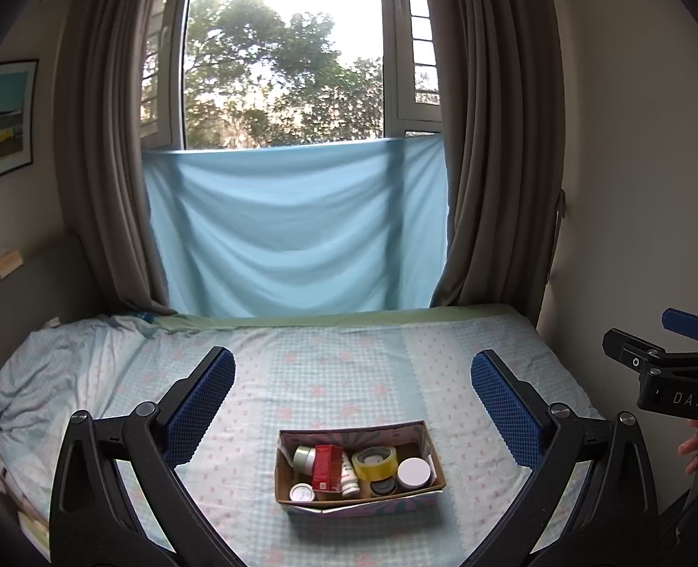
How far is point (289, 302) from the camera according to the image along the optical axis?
49.76 inches

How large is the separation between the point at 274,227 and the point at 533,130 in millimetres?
1074

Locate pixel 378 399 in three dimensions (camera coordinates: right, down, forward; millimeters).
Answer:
(78, 312, 709)

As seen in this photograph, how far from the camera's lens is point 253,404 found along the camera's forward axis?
27.27 inches

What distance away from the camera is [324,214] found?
1.081m

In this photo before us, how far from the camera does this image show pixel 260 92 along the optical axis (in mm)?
875

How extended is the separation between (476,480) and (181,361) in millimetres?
934

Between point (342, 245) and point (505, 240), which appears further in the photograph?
point (342, 245)

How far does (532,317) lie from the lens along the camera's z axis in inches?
40.81

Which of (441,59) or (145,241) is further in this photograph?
(145,241)

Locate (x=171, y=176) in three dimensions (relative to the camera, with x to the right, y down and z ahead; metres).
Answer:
(-0.762, -0.446, 0.965)

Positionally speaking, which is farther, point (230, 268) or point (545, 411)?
point (230, 268)

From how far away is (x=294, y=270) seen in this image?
1.189 m

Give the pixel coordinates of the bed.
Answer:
(354, 355)

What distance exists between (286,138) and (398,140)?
43.5cm

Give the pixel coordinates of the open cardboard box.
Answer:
(359, 496)

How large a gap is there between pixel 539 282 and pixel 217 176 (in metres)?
1.385

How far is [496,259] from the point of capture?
0.983 metres

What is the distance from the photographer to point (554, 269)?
3.046ft
